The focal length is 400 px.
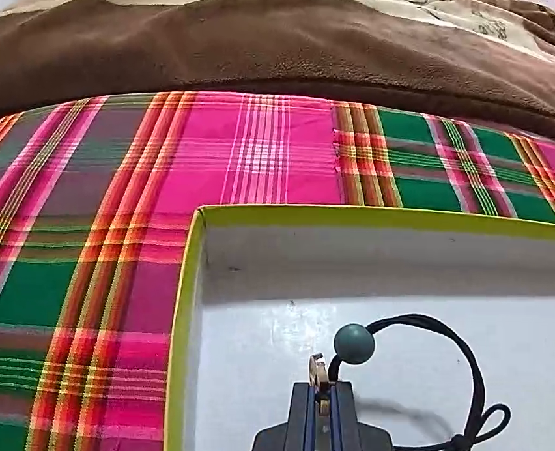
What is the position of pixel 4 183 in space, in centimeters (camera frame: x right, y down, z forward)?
(-16.4, -3.2, 20.0)

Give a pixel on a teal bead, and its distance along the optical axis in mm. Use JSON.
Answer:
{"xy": [355, 345], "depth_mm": 128}

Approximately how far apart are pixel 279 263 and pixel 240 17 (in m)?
0.544

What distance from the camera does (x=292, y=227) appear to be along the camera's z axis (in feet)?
0.512

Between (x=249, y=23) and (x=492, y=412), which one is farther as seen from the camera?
(x=249, y=23)

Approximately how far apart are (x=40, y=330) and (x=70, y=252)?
42 mm

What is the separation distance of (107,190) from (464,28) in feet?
2.824

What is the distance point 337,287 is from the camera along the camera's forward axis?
0.164 meters

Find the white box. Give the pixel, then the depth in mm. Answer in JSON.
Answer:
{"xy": [460, 225], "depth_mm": 160}

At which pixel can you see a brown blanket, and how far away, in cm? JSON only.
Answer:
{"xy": [264, 30], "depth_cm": 55.9}

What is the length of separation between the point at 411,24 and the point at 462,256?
682 millimetres

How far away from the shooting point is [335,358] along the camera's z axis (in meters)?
0.132

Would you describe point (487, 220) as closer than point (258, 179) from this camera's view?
Yes

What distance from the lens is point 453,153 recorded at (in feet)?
0.827

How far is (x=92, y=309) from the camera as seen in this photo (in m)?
0.152

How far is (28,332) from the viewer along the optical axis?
14.1 cm

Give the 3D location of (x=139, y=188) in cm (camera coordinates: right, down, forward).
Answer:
(-7.4, -2.2, 20.5)

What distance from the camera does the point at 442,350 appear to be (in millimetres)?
146

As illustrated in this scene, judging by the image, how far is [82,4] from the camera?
1.803 ft

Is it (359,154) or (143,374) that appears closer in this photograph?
(143,374)
